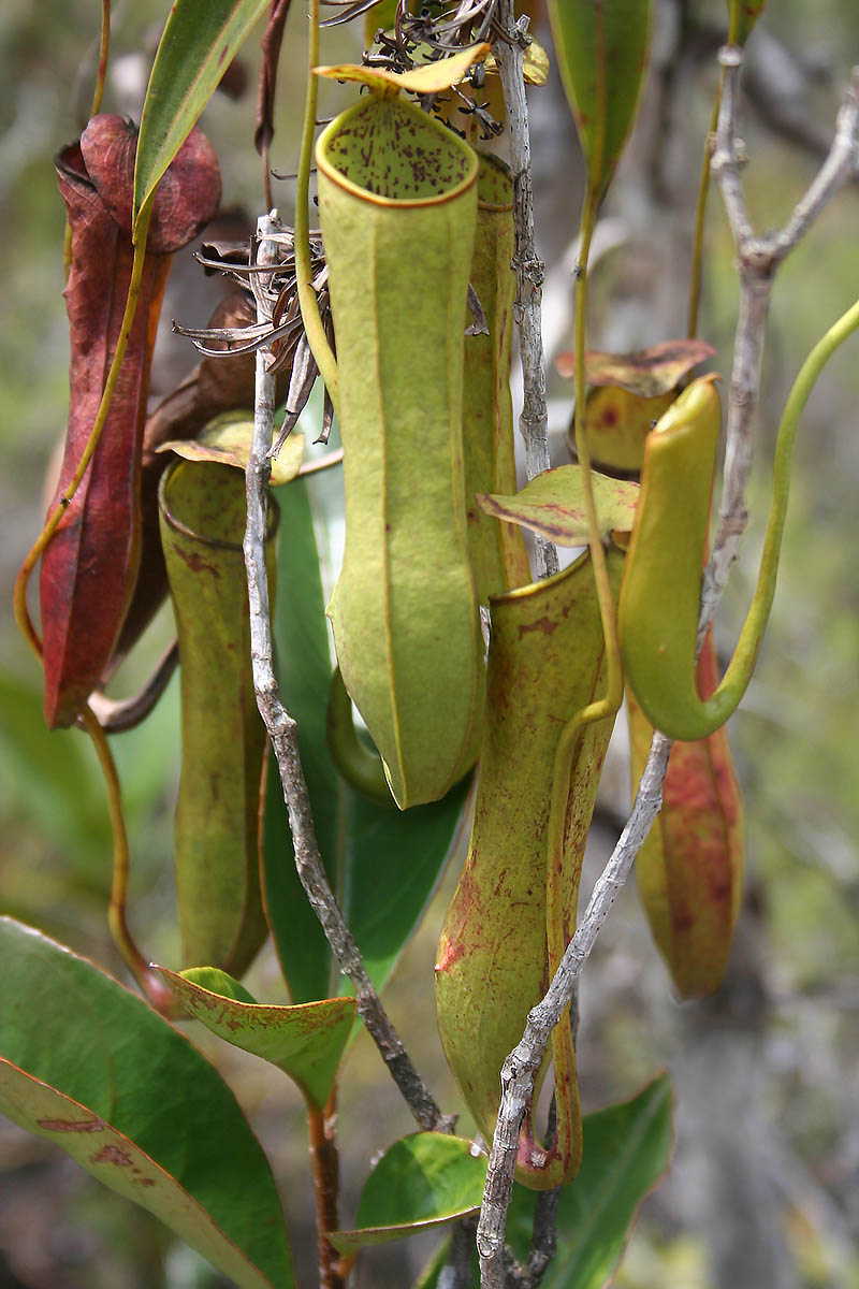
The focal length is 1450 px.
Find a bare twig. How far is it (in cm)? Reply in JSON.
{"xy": [290, 739], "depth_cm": 30.1}
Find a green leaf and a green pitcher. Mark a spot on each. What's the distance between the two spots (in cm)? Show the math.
Green leaf: pixel (346, 819), depth ≈ 39.1 cm
Green pitcher: pixel (404, 434), depth ≈ 27.1 cm
Gap across the image ≈ 8.8 cm
Depth gap = 39.1 − 27.1 = 12.0 cm
Total distance = √(gap across the image² + depth gap²) = √(8.8² + 12.0²) = 14.9 cm
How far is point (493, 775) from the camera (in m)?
0.30
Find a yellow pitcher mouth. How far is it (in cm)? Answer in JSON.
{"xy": [401, 163], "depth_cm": 28.8}
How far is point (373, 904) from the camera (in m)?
0.39
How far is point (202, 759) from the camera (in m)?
0.36
